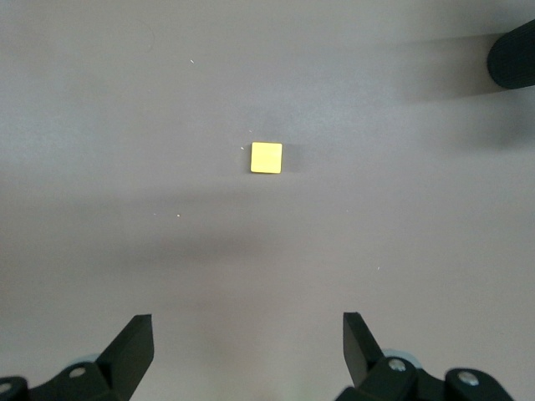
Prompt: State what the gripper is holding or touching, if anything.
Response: Nothing.

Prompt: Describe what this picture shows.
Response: A small yellow block sits on a plain grey surface, with two black gripper fingers at the bottom edge and part of a dark, rounded object at the upper right.

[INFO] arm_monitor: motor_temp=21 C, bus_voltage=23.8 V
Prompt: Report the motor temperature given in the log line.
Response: 21 C

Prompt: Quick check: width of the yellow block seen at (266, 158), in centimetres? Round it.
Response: about 5 cm

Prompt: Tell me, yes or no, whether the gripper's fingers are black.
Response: Yes, the gripper's fingers are black.

